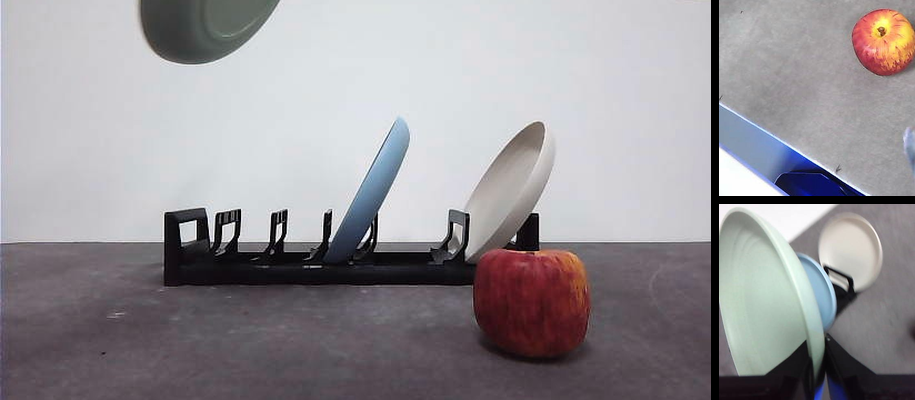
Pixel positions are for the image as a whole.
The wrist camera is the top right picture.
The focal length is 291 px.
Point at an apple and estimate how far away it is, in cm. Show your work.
Location: (884, 41)
Edges: (870, 12), (899, 71)
Size in the image = √((899 − 870)² + (71 − 12)²) = 66 px
True size ≈ 7.6 cm
Depth = focal length × true size / size in the image = 291 × 7.6 / 66 = 33.5 cm
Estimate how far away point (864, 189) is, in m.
0.326
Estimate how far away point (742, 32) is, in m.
0.490
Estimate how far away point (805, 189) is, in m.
1.014
